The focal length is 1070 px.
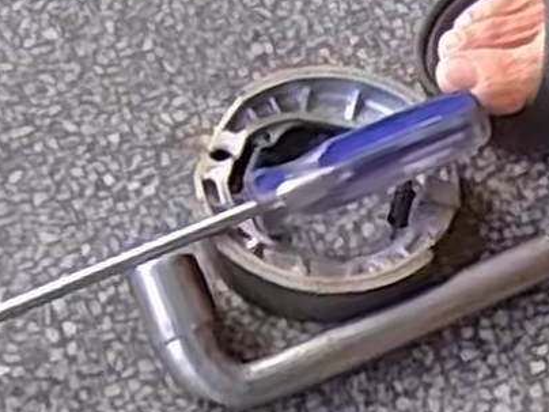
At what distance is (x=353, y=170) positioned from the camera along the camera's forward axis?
392 millimetres

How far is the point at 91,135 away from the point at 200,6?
0.09 m

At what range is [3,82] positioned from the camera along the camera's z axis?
0.47m

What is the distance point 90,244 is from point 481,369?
0.16 m

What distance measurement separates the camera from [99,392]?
38.9cm

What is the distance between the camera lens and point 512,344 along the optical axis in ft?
1.31

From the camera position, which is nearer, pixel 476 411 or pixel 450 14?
pixel 476 411

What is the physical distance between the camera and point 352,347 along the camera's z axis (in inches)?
14.99

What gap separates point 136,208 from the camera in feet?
1.41

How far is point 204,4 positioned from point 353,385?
0.20 m

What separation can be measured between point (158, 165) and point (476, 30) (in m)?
0.14

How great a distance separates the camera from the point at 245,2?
0.49 m

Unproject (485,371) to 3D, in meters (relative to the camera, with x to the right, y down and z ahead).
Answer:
(0.078, 0.061, 0.393)

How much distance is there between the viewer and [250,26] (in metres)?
0.48

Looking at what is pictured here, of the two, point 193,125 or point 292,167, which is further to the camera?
point 193,125

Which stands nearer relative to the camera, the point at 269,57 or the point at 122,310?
the point at 122,310

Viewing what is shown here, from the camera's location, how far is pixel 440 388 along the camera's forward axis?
0.39m

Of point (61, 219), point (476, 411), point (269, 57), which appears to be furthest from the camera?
point (269, 57)

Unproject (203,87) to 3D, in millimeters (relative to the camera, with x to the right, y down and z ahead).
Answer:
(-31, -51, 465)

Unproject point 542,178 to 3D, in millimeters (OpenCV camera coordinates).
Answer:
(111, -11, 440)

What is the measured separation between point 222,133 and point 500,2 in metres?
0.13

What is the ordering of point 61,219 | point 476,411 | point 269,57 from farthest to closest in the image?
point 269,57 → point 61,219 → point 476,411

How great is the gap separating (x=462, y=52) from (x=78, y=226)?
0.559ft
